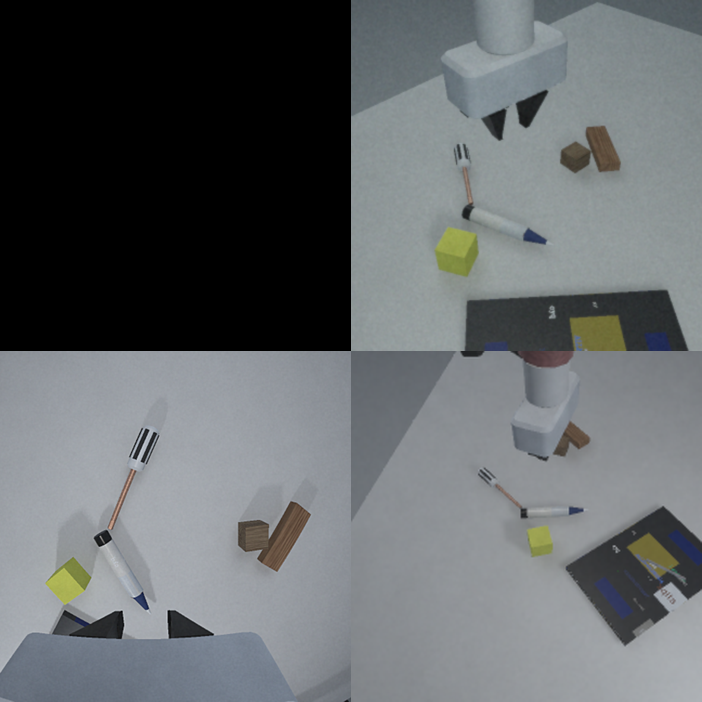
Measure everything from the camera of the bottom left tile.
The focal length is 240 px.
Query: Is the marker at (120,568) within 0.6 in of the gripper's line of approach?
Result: no
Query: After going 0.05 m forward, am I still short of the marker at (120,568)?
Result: yes
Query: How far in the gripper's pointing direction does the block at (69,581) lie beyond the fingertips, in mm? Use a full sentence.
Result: Along where the gripper points, the separation between its tips and the block at (69,581) is 88 mm.
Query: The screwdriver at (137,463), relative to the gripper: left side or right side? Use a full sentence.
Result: To bring the tool in line with the screwdriver at (137,463), nudge it left.
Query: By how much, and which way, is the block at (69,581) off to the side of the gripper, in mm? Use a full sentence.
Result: The side offset from the fingertips to the block at (69,581) works out to 88 mm to the left.
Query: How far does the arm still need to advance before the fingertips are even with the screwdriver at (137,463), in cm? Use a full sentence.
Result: Along the gripper's pointing direction, the screwdriver at (137,463) lies ahead of the fingertips by 10.4 cm.
